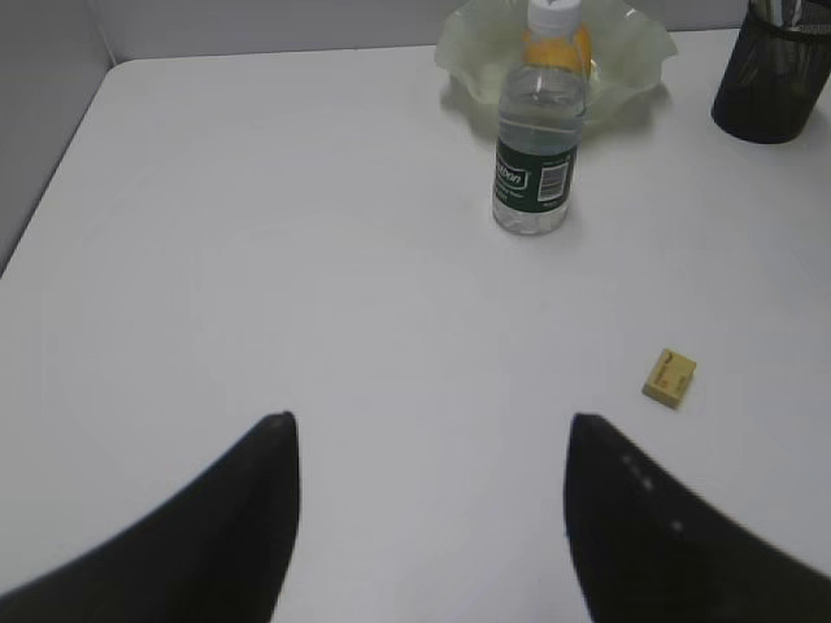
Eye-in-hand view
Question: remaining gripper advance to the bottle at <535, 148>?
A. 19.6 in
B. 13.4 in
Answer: B

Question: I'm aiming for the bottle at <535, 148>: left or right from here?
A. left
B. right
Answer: B

